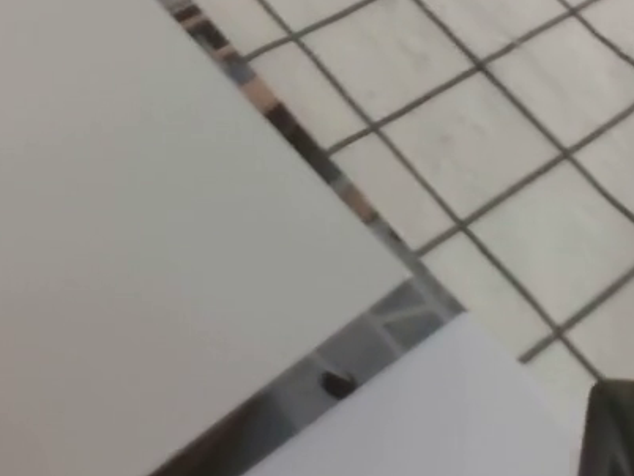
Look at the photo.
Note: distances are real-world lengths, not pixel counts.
[request] What distance separates the spot at 74,375 from the spot at 152,41? Round it.
[reply] The distance is about 11 cm.
[request] What's the camera depth reading for the spot at 152,41? Round it.
[reply] I'd say 30 cm.
[request] Could you estimate how far the spot at 305,191 is from the camera? Round it.
[reply] 28 cm, roughly.
